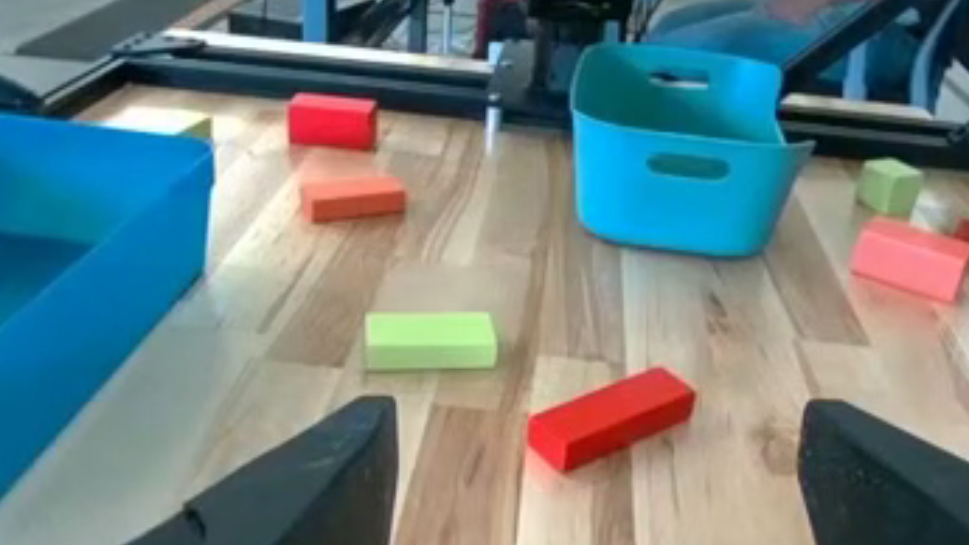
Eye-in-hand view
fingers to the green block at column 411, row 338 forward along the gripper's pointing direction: 29.5cm
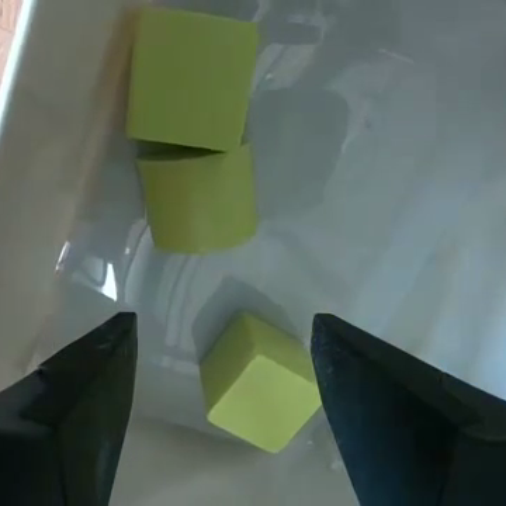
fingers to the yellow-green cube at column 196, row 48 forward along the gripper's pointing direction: 2.0cm
